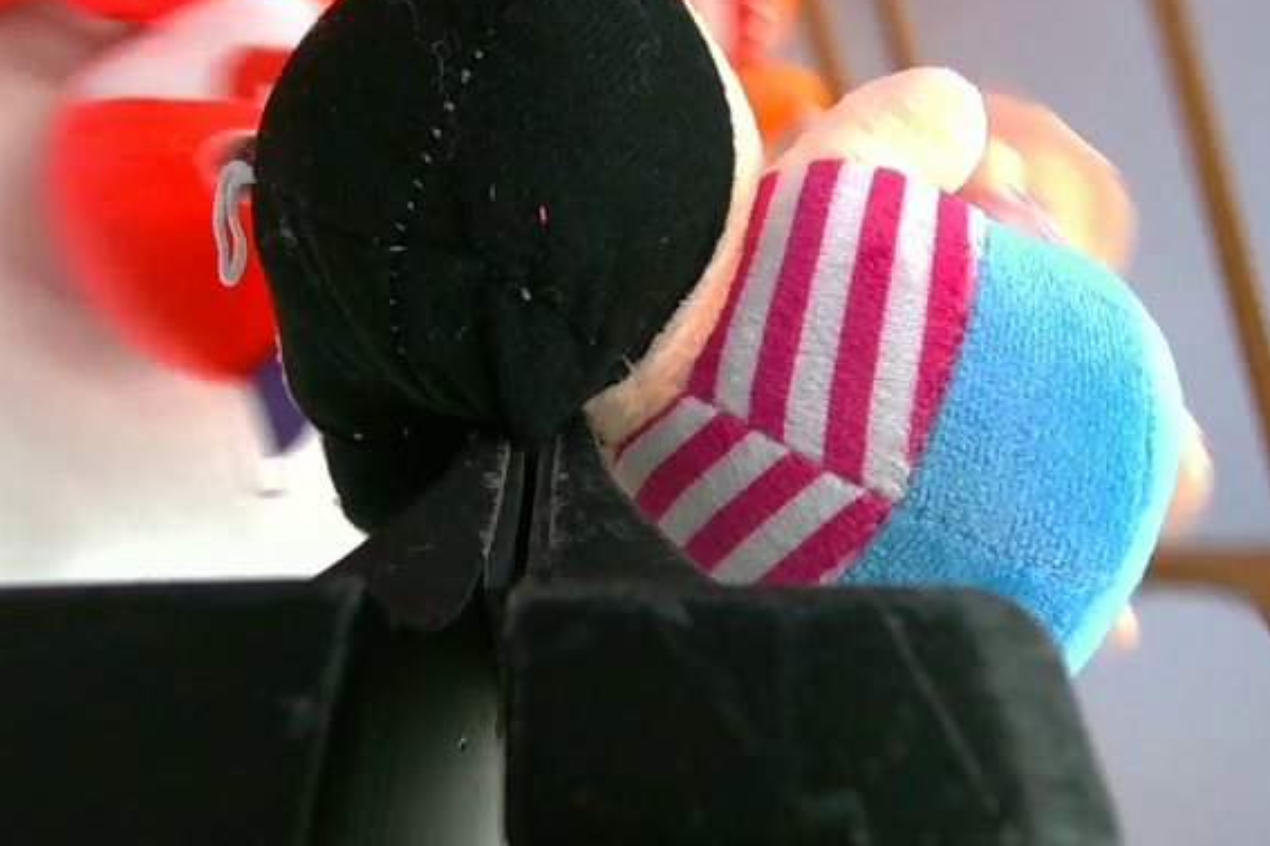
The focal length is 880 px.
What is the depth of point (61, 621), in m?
0.03
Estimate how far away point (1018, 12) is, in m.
0.53
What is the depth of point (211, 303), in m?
0.25
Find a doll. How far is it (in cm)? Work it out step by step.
Pixel: (527, 229)
Endpoints: (290, 61), (1123, 603)
Size in pixels = √((1123 - 290)² + (603 - 61)²) = 994 px
True size ≈ 13.7 cm
Depth = focal length × true size / size in pixels = 880 × 13.7 / 994 = 12.1 cm
